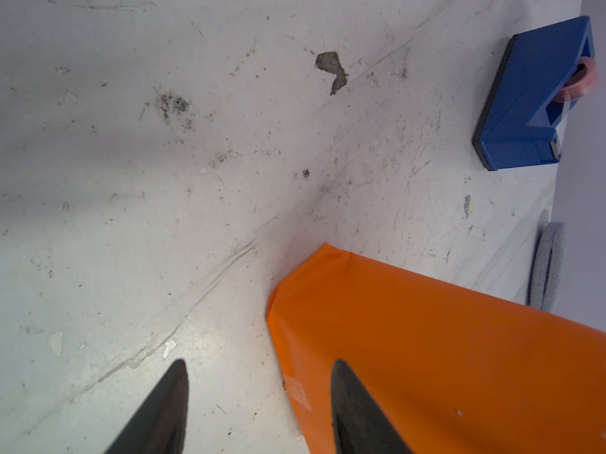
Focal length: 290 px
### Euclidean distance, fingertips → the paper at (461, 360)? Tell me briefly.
Looks like 9.8 centimeters.

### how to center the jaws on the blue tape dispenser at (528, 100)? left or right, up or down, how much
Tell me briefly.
Approximately 29.1 centimeters to the right and 4.8 centimeters up.

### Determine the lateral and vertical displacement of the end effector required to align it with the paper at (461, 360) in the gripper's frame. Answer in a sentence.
Aligning the claw with the paper at (461, 360) in the end effector's frame takes 9.0 centimeters to the right and 2.6 centimeters down.

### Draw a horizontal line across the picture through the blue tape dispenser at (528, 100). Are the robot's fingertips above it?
No.

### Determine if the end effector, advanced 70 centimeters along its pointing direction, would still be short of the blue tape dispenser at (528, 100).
No

